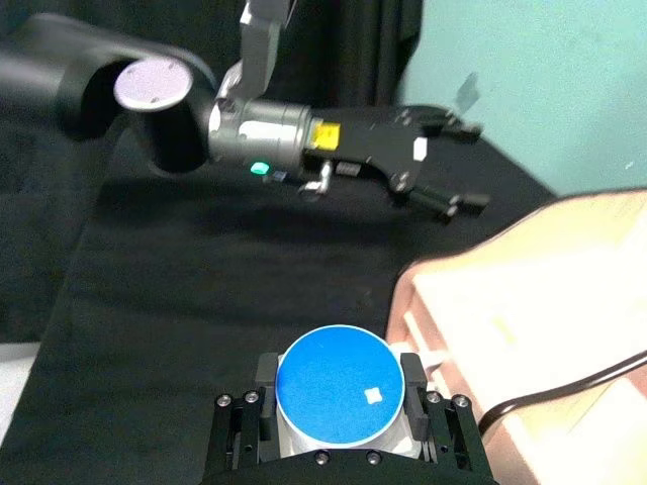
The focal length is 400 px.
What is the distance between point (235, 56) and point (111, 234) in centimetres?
53.6

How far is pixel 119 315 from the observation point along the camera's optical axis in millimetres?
354

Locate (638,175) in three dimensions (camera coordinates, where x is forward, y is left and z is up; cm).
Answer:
(43.3, -34.8, 7.4)

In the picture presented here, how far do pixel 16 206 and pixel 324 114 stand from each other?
638 millimetres

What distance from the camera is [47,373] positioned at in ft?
1.008

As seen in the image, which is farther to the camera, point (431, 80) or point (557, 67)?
point (431, 80)

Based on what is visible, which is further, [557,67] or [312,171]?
[557,67]

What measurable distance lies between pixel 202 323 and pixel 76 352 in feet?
0.333

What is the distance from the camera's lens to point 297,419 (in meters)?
0.140

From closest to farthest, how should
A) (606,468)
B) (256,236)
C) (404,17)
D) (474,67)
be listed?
(606,468) → (256,236) → (474,67) → (404,17)

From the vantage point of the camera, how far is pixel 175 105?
0.297 meters

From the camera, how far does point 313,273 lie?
0.404 meters

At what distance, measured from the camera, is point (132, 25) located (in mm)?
761

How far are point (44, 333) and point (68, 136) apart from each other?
0.555 feet

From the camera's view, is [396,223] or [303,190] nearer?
[303,190]

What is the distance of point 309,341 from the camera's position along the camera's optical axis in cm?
15.9

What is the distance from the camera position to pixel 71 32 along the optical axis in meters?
0.318

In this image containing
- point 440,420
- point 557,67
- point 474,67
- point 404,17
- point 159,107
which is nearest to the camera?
point 440,420

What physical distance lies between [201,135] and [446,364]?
24.7 cm

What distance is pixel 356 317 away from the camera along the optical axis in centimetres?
35.9

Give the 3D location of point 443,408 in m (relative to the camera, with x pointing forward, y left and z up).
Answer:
(0.138, -0.043, -0.058)

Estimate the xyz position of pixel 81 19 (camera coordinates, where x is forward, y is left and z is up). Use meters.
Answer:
(0.749, 0.455, 0.424)
